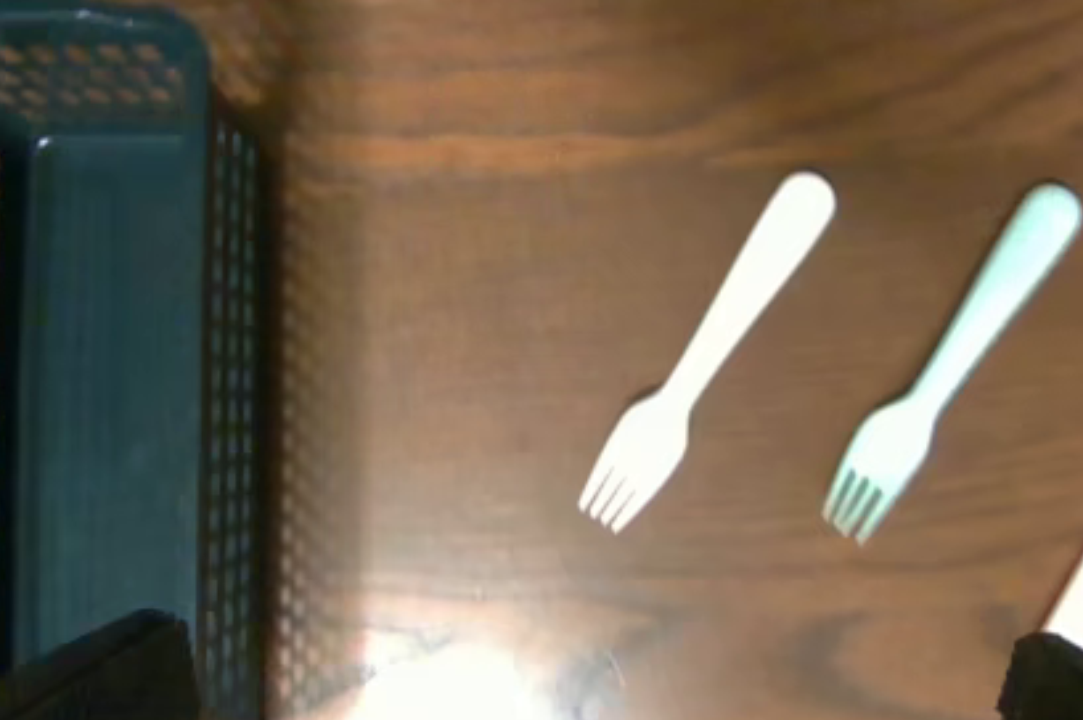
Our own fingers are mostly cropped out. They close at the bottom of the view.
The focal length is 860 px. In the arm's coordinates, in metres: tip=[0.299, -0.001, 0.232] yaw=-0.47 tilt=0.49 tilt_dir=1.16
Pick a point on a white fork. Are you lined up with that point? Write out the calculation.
White fork: at (642, 453)
Where the gripper would land: (613, 502)
Error right in the image ≈ 0.012 m
Error up in the image ≈ 0.019 m
Image right, in the arm's axes = (cos(yaw), sin(yaw)) = (cos(-0.47), sin(-0.47)) = (0.892, -0.453)
Image up, in the arm's axes = (-sin(yaw), cos(yaw)) = (0.453, 0.892)
Move = error right · image right + error up · image up = 0.012 · (0.892, -0.453) + 0.019 · (0.453, 0.892) = (0.019, 0.012) m
Target = tip + move = (0.299, -0.001) + (0.019, 0.012) = (0.318, 0.011) m
Length of the move = √(0.019² + 0.012²) = 0.022 m
Lined up (within 0.02 m)? 0.022 ≥ 0.02, so no
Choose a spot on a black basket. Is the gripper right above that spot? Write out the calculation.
Black basket: at (30, 374)
Where the gripper would land: (613, 502)
Error right in the image ≈ -0.236 m
Error up in the image ≈ 0.049 m
Image right, in the arm's axes = (cos(yaw), sin(yaw)) = (cos(-0.47), sin(-0.47)) = (0.892, -0.453)
Image up, in the arm's axes = (-sin(yaw), cos(yaw)) = (0.453, 0.892)
Move = error right · image right + error up · image up = -0.236 · (0.892, -0.453) + 0.049 · (0.453, 0.892) = (-0.188, 0.151) m
Target = tip + move = (0.299, -0.001) + (-0.188, 0.151) = (0.111, 0.150) m
Length of the move = √((-0.188)² + 0.151²) = 0.241 m
Lined up (within 0.02 m)? 0.241 ≥ 0.02, so no
